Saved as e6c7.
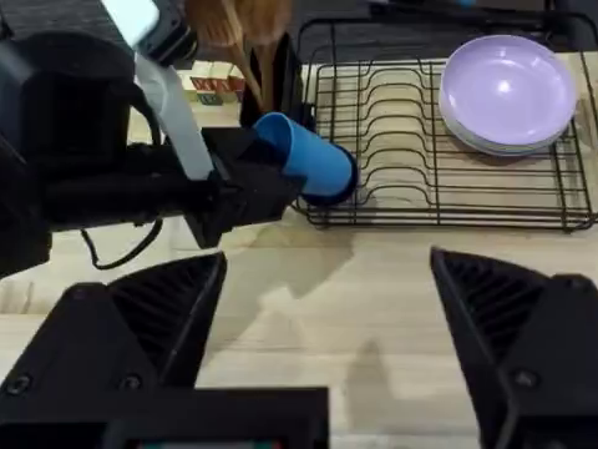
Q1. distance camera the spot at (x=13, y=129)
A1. It's about 10.6in away.

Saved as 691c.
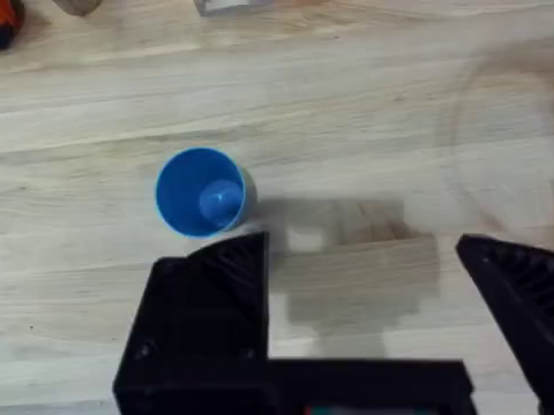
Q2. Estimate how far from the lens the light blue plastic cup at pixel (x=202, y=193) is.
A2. It's about 17.6in away.

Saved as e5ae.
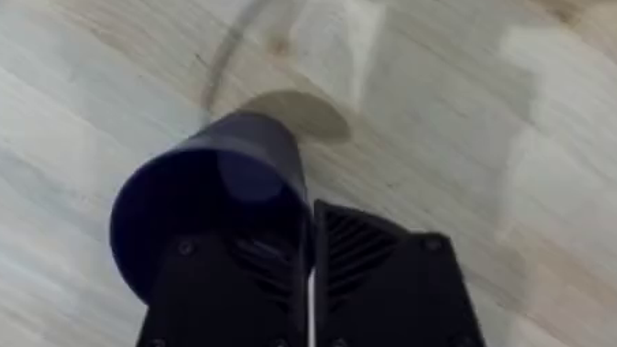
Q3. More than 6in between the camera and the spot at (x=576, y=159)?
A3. yes

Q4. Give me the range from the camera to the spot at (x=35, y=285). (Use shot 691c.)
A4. Depth: 17.9in.

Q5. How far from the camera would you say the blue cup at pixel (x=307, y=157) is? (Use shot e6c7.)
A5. About 17.5in from the camera.

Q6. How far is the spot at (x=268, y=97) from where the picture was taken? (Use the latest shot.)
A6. The camera is 10.5in from the spot at (x=268, y=97).

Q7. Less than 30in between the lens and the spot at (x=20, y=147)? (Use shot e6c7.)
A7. yes

